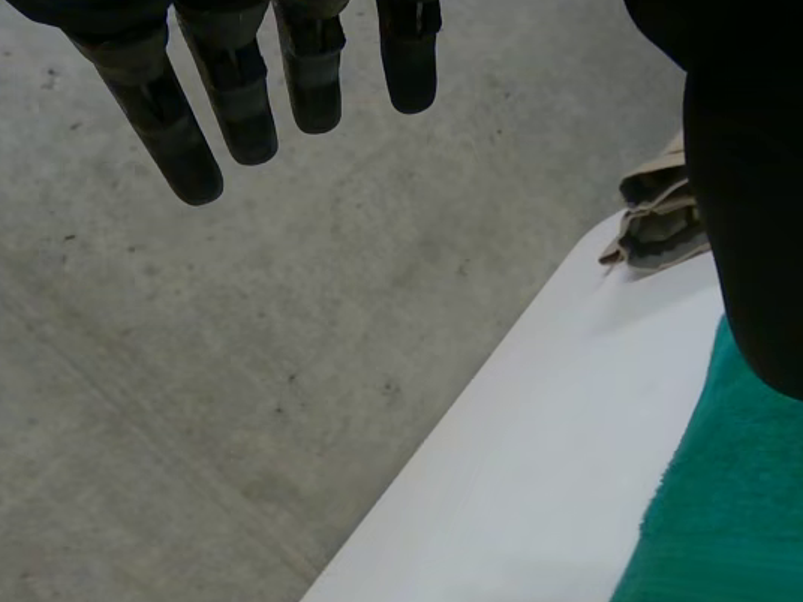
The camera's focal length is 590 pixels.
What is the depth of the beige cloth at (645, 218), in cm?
57.3
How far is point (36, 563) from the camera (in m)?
0.514
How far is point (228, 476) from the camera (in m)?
0.607
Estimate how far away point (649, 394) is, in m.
0.415
